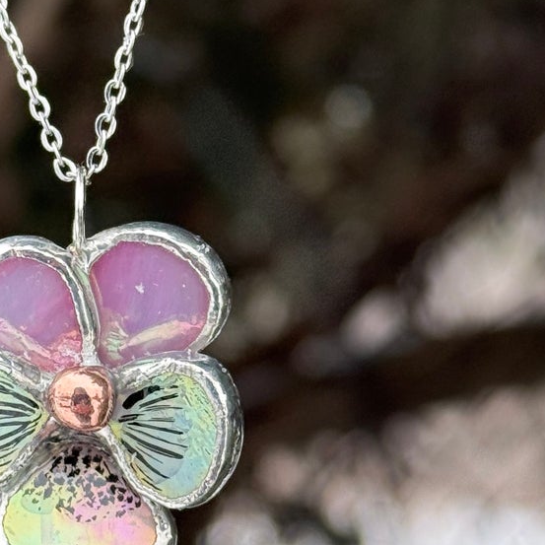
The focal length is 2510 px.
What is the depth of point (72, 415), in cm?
17.6
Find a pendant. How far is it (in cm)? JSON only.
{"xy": [83, 398], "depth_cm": 17.6}
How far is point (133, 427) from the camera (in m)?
0.175
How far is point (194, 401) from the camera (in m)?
0.174
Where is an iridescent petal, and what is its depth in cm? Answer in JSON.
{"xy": [75, 519], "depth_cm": 17.2}
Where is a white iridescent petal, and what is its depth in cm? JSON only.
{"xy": [175, 426], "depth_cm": 17.4}
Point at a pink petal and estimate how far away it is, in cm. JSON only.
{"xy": [24, 312], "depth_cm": 17.8}
